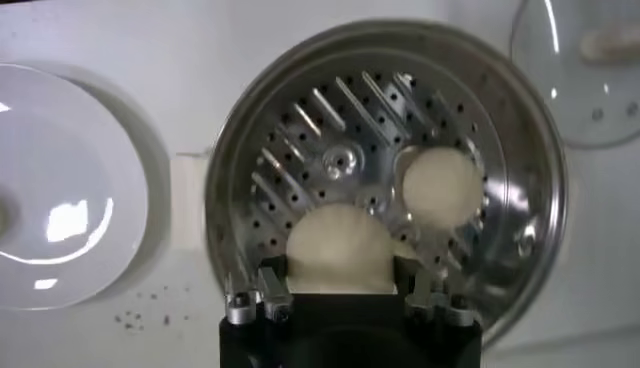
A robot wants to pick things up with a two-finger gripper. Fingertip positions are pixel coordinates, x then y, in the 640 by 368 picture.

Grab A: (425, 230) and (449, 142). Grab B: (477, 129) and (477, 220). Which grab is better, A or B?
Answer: A

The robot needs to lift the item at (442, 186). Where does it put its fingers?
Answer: [[421, 230], [456, 143]]

